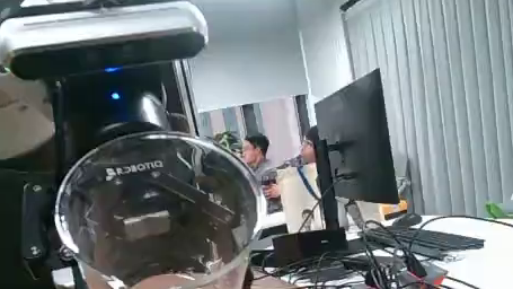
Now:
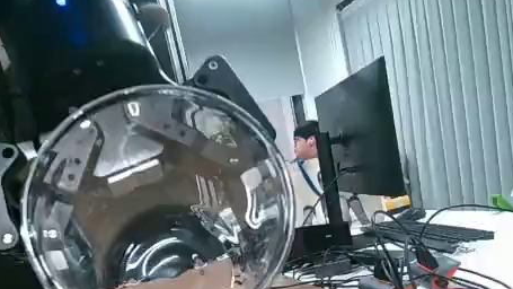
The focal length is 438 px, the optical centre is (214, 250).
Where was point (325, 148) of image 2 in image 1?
[322, 155]
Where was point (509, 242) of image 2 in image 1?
[497, 251]
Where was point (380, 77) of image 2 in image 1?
[376, 88]
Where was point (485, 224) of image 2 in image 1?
[476, 232]
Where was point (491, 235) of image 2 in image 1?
[481, 243]
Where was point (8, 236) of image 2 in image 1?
moved
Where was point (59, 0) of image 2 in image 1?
moved
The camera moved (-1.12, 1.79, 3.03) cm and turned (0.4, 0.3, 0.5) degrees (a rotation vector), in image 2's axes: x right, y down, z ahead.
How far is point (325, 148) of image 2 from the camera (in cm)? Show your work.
In image 1: (322, 155)
Lens distortion: small
Without the rotation = (322, 155) rotated by (-0.4, -0.3, -0.5) degrees = (319, 157)
Shift in y = 157 − 148 = 9 px, too small to triangulate
Depth by eye ≈ 125.6 cm
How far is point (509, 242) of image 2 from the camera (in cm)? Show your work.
In image 1: (497, 251)
Lens distortion: small
Without the rotation = (497, 251) rotated by (-0.4, -0.3, -0.5) degrees = (494, 252)
Shift in x = 494 − 509 = -15 px
Pixels from centre = 494 − 214 = 280 px
Depth = (focal length × move right − pixels from centre × move ahead) ÷ shift = (438 × (-1.12) − 280 × 3.03) ÷ (-15) = (-490.56 − 848.4) ÷ (-15) = -1338.96 ÷ (-15) = 89.3 cm
